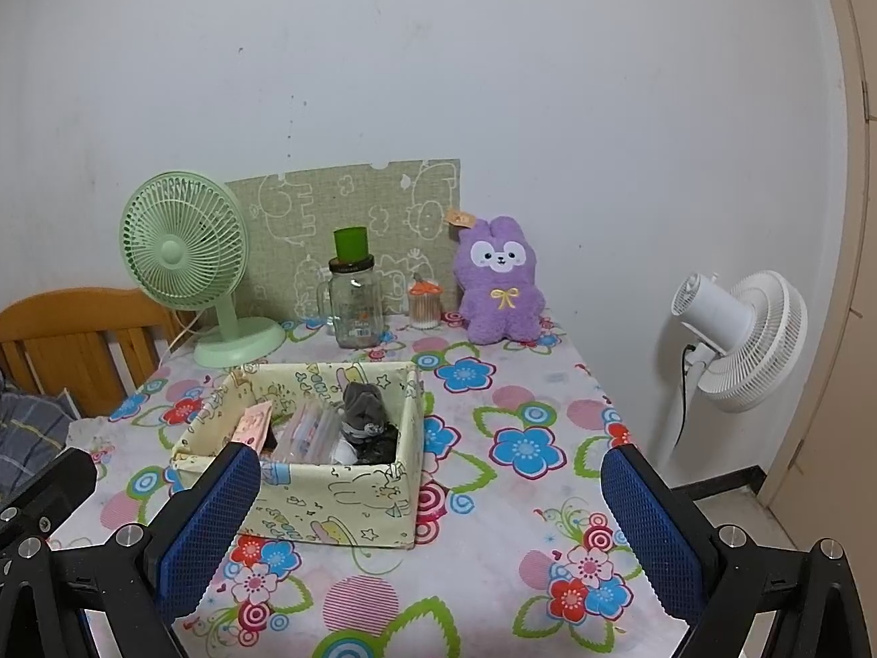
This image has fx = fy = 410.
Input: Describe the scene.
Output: A table with a colorful floral cloth stands against a pale wall, holding a patterned fabric box, a green fan, a glass jar and a purple plush toy. A white fan stands to the right of the table, and a wooden chair is on the left. Two gripper fingers with blue pads are in the foreground.
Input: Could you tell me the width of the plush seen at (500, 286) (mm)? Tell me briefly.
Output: 123 mm wide.
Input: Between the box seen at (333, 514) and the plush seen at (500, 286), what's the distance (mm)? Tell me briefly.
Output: roughly 446 mm
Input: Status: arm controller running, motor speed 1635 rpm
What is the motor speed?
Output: 1635 rpm
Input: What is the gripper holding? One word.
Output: Nothing
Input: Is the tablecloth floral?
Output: Yes, it is floral.
